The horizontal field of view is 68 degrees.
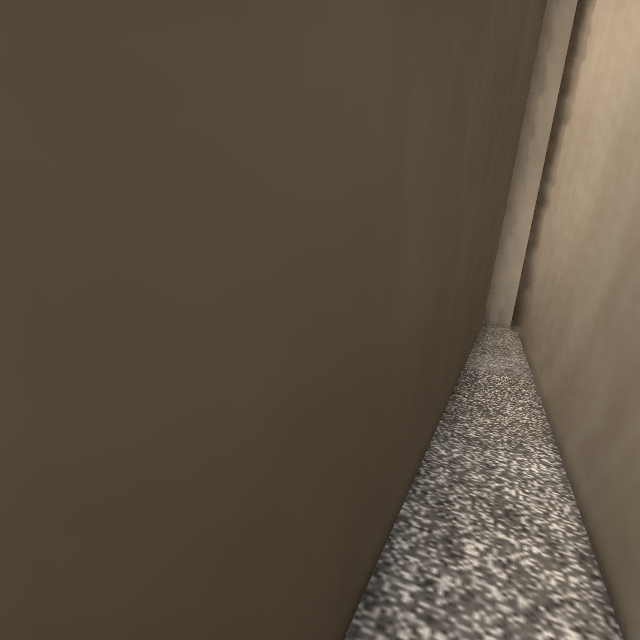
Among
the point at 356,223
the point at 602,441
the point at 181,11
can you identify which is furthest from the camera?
the point at 602,441

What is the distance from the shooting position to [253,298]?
0.146 m

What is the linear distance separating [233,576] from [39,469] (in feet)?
0.366

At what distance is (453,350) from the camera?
1.061 metres

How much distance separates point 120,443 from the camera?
4.04 inches

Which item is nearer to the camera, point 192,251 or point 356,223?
point 192,251

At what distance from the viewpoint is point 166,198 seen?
102 millimetres

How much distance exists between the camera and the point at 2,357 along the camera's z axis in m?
0.074

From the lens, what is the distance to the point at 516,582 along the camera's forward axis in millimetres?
537

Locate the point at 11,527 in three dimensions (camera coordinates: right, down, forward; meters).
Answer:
(-0.053, 0.036, 0.081)

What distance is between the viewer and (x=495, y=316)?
12.006ft

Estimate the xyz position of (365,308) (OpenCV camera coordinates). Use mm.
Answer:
(27, -7, 274)

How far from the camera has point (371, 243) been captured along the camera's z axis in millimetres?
260

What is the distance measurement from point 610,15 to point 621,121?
93.5 cm

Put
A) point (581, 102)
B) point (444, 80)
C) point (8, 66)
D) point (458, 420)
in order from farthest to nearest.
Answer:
point (581, 102) > point (458, 420) > point (444, 80) > point (8, 66)

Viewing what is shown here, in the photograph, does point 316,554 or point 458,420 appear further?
point 458,420

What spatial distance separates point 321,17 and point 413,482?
712 millimetres

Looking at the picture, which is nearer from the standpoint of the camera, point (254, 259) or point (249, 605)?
point (254, 259)

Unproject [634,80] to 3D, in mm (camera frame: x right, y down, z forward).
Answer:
(660, -503, 988)

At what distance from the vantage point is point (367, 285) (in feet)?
0.882

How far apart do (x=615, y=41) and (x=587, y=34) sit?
4.665 feet

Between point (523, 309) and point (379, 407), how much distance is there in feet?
10.512

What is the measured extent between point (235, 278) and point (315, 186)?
6.0 centimetres
